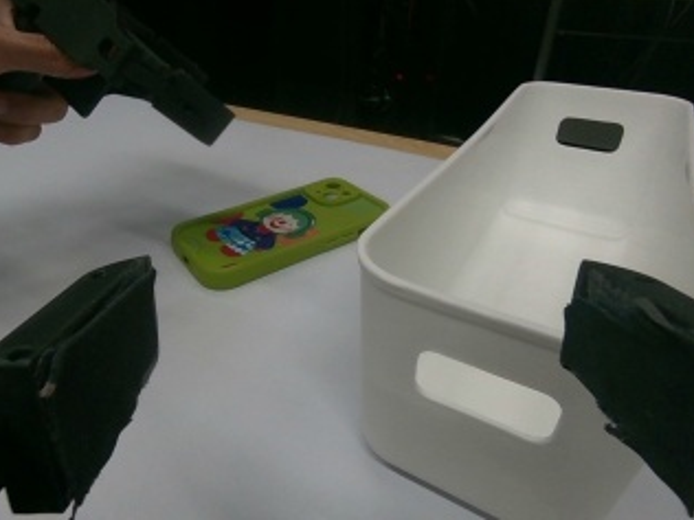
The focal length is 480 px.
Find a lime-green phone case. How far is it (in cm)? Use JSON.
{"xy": [251, 240], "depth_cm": 31.8}
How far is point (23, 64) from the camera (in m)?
0.227
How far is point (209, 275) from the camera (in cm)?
28.9
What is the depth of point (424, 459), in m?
0.169
